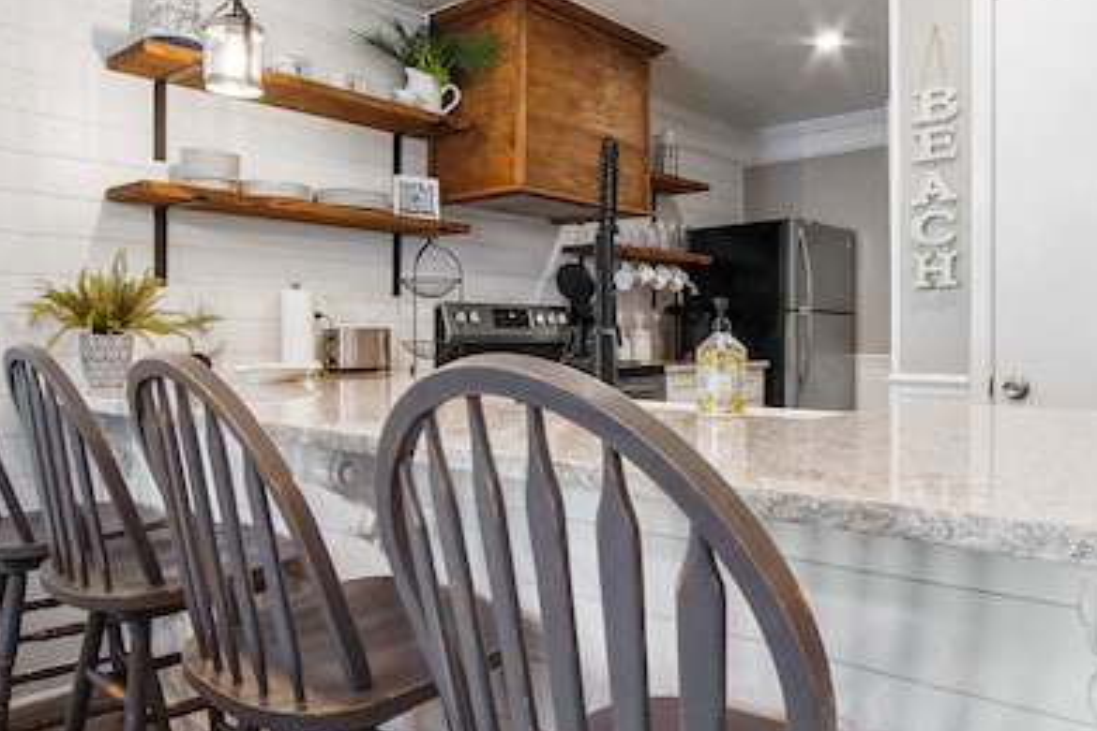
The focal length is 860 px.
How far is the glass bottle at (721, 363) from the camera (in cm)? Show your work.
Edges: (721, 297), (721, 415)
Actual size ≈ 19.2 cm
Size in pixels = 415 - 297 = 118 px
Distance from the camera = focal length · actual size / size in pixels = 860 · 19.2 / 118 = 139.9 cm
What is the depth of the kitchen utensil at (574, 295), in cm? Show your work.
Edges: (568, 261), (588, 324)
Actual size ≈ 16.5 cm
Size in pixels = √((588 - 568)² + (324 - 261)²) = 66 px
Distance from the camera = focal length · actual size / size in pixels = 860 · 16.5 / 66 = 215.0 cm
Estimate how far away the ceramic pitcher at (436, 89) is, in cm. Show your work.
Edges: (405, 83), (460, 103)
Actual size ≈ 22.6 cm
Size in pixels = √((460 - 405)² + (103 - 83)²) = 59 px
Distance from the camera = focal length · actual size / size in pixels = 860 · 22.6 / 59 = 329.4 cm
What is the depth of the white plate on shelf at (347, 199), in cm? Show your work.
Edges: (312, 193), (391, 202)
Actual size ≈ 28.2 cm
Size in pixels = √((391 - 312)² + (202 - 193)²) = 80 px
Distance from the camera = focal length · actual size / size in pixels = 860 · 28.2 / 80 = 303.1 cm
